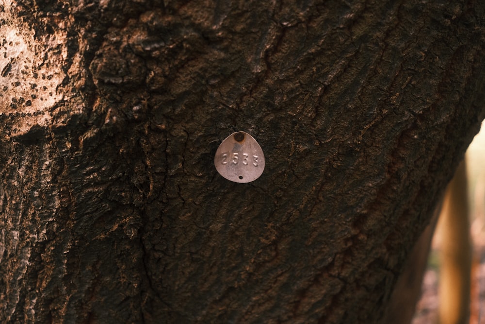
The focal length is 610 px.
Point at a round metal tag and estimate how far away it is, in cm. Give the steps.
Location: (239, 158)
Opposite edges: (227, 138), (253, 180)
Apparent span = √((253 - 227)² + (180 - 138)²) = 49 px
Physical span ≈ 3.1 cm
Distance from the camera = focal length · physical span / apparent span = 610 · 3.1 / 49 = 38.6 cm
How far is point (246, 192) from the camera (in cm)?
39.2
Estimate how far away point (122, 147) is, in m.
0.37
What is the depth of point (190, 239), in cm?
40.3
